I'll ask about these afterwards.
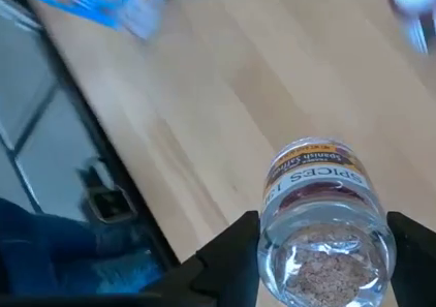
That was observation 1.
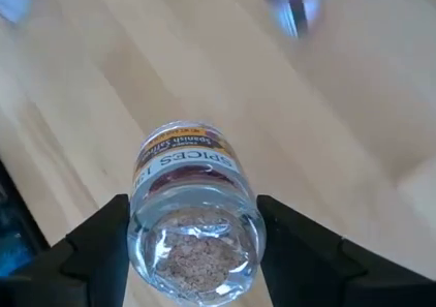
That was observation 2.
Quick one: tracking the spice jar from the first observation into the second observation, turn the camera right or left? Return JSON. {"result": "left"}
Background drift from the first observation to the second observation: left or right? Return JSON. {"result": "left"}
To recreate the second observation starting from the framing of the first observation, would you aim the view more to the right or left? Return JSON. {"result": "right"}
